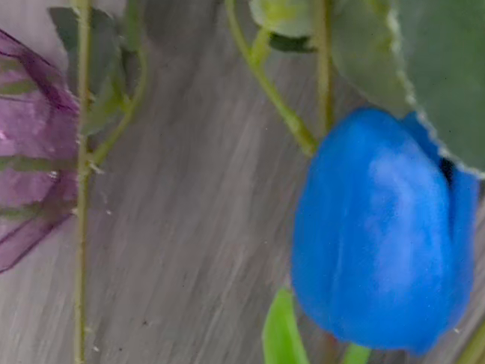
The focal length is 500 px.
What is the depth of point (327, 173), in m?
0.092
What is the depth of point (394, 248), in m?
0.086
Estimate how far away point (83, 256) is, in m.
0.204
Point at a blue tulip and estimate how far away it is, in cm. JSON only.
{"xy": [385, 234], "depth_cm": 8.6}
